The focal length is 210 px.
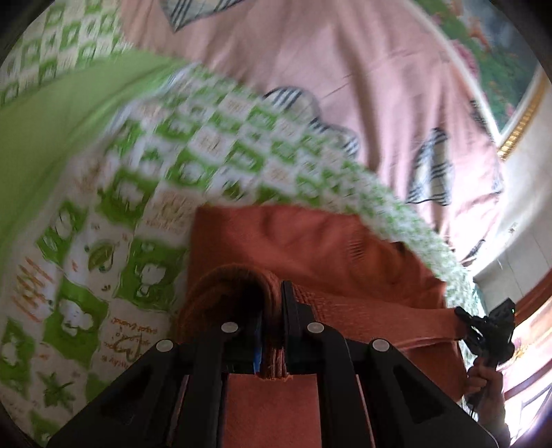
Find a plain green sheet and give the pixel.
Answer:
(52,123)

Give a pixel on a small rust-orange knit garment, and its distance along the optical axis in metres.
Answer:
(311, 248), 0.202 metres

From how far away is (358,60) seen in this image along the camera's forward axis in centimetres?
22.0

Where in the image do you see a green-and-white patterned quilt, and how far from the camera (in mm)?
(113, 214), 120 mm

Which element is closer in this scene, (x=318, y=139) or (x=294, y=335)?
(x=294, y=335)

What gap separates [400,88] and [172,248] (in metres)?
0.405

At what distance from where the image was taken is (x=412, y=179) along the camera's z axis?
40.4 centimetres

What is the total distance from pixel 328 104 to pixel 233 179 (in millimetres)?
235

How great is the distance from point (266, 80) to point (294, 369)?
0.364m

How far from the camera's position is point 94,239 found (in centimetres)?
10.5

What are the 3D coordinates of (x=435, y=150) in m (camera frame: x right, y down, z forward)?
(0.360, -0.179, 0.340)

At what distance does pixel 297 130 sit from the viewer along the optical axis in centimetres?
30.3

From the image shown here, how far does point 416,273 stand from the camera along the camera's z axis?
305 millimetres

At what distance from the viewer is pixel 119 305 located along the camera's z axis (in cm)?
9.8

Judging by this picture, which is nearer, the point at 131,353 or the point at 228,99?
the point at 131,353

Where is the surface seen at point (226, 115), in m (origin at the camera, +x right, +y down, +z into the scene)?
(-0.057, -0.147, 0.237)

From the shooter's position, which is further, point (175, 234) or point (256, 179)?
point (256, 179)

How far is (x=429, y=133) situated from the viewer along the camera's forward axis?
0.313 m

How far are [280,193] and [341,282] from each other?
114mm

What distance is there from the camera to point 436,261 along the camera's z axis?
0.404 meters
